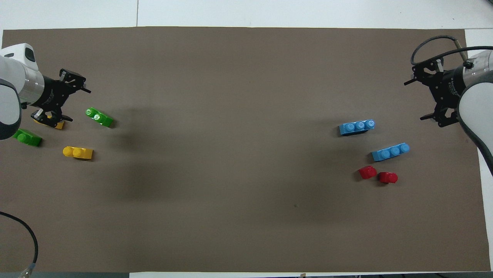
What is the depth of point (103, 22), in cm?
90.9
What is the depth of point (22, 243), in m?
0.814
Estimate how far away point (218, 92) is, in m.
0.876
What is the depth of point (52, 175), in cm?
84.5
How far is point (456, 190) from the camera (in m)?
0.843
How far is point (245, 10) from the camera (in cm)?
91.1
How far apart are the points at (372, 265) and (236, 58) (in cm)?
79.1
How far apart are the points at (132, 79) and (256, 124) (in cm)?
43.8
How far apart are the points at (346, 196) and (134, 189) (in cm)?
67.5
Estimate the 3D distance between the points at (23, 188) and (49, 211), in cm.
11.4
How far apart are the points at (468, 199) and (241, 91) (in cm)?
80.8
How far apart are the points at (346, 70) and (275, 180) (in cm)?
43.8
